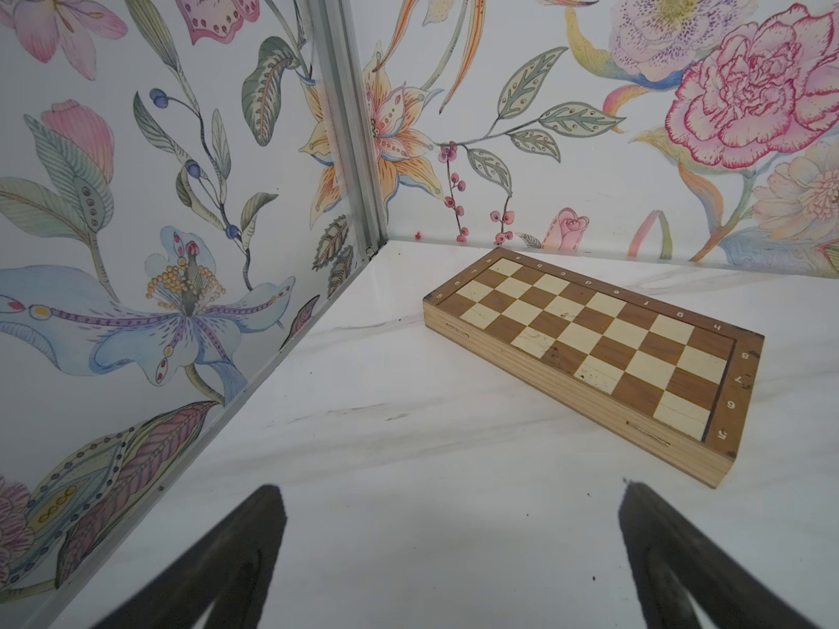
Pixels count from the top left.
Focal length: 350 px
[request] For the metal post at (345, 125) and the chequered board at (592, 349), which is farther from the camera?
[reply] The metal post is the more distant one.
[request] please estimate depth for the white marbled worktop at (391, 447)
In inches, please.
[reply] Somewhere near 9.5 in.
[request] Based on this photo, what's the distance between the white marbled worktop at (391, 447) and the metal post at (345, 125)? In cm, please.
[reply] About 37.6 cm apart.
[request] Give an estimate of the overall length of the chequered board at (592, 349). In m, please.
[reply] Looks like 0.236 m.
